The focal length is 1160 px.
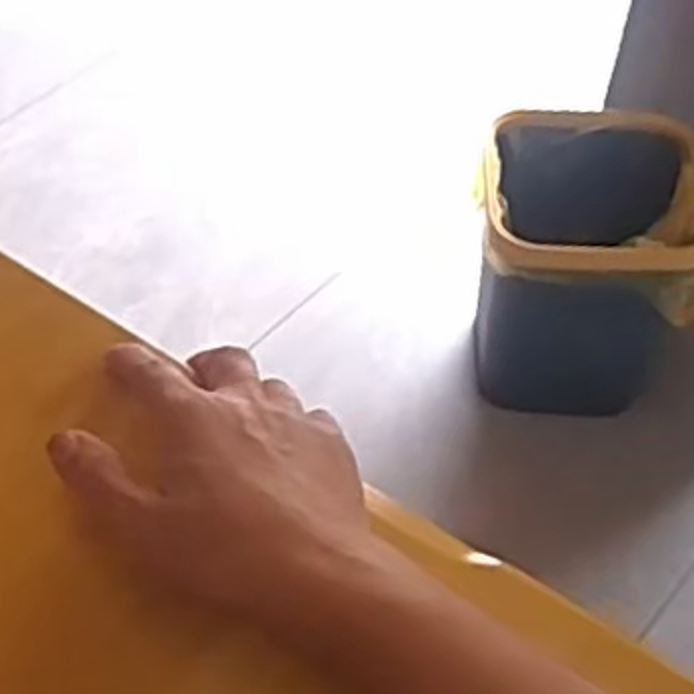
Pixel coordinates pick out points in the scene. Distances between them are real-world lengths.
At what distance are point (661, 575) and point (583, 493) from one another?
155 millimetres

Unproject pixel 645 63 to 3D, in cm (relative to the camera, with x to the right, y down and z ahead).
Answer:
(34.5, -32.8, 136.6)

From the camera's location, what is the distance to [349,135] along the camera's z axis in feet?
5.66

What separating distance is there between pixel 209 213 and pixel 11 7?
0.56 metres

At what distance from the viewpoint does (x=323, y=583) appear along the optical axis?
380 millimetres

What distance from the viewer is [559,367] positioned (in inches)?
55.37

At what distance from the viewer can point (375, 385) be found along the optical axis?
146.6 cm

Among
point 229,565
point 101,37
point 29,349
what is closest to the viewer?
point 229,565

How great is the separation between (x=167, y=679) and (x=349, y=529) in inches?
3.27

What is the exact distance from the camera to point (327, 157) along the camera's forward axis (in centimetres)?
170.8

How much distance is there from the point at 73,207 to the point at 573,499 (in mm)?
793

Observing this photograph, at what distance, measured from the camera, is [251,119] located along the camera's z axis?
1753mm

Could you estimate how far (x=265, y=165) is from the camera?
5.572 ft

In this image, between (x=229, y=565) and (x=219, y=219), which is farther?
(x=219, y=219)

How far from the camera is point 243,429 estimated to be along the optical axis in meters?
0.42

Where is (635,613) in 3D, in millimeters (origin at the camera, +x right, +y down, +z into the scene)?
(321, 297, 1287)

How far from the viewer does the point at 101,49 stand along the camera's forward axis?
1851 mm

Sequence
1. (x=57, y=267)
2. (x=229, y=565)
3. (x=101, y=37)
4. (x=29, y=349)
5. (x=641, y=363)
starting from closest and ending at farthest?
1. (x=229, y=565)
2. (x=29, y=349)
3. (x=641, y=363)
4. (x=57, y=267)
5. (x=101, y=37)

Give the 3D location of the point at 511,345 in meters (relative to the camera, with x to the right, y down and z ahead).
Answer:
(0.199, -0.002, 1.411)

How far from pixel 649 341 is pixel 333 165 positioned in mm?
557

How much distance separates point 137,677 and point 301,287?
1.19 metres

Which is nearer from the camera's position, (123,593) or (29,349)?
(123,593)

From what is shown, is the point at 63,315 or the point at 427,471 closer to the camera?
the point at 63,315
